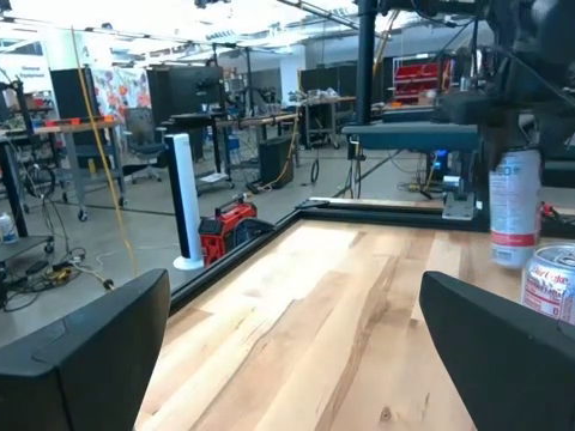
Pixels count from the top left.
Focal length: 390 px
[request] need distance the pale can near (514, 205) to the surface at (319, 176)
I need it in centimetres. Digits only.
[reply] 371.3
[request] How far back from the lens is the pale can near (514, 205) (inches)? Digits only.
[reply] 20.0
